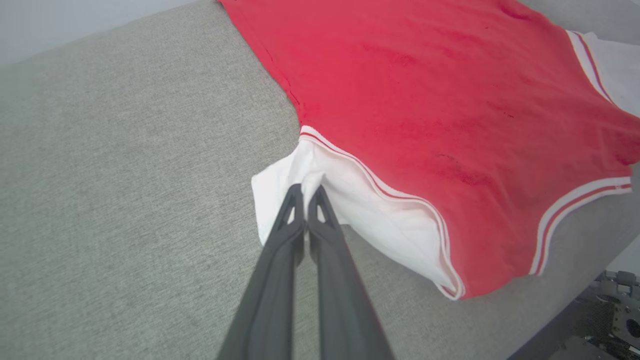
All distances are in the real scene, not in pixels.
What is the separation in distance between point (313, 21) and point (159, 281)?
27.6 centimetres

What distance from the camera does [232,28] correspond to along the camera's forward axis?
27.6cm

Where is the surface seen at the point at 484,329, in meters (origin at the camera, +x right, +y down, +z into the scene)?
(0.111, 0.106, 0.159)

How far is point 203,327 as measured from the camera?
14.8 cm

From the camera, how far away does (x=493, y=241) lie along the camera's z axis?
16.7 cm

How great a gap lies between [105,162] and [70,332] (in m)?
0.120

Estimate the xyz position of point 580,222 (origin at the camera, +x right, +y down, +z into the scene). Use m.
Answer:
(0.212, 0.042, 0.189)

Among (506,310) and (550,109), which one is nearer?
(506,310)

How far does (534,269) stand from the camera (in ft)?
0.554

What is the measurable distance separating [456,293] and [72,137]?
0.321 metres

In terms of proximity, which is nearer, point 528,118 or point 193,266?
point 193,266

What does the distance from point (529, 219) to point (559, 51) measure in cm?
22.2

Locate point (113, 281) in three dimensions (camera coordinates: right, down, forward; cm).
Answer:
(-13.5, 7.2, 15.4)

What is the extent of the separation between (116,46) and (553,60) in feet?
1.605

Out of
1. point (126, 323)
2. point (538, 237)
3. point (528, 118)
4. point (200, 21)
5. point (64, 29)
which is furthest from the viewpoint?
point (64, 29)

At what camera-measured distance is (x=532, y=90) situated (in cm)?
23.3

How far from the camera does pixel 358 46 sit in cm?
24.8

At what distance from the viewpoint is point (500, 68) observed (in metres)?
0.244

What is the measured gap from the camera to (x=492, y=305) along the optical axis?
0.538 ft

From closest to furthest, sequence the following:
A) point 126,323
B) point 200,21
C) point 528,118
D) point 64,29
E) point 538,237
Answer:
point 126,323 < point 538,237 < point 528,118 < point 200,21 < point 64,29

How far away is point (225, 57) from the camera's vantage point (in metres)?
0.248

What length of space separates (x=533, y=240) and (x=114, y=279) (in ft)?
0.961
